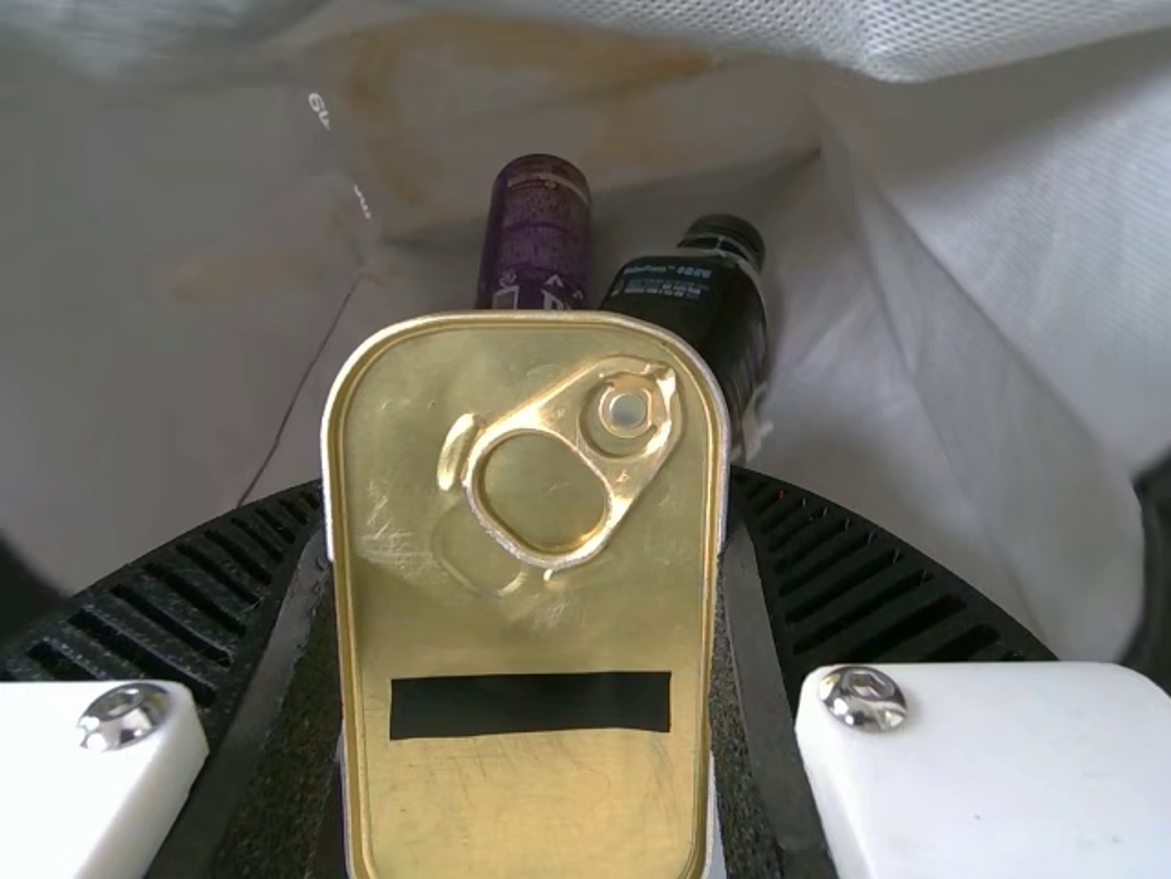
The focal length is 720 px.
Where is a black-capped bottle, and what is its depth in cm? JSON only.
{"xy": [698, 288], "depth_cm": 28.5}
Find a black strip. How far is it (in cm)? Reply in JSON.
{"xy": [604, 700], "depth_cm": 10.0}
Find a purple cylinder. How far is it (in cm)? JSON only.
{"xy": [535, 264], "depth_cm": 33.5}
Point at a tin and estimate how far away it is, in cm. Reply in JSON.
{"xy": [526, 462], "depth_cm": 9.6}
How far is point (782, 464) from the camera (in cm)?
30.3
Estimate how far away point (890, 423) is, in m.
0.299
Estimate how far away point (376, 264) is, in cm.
40.2
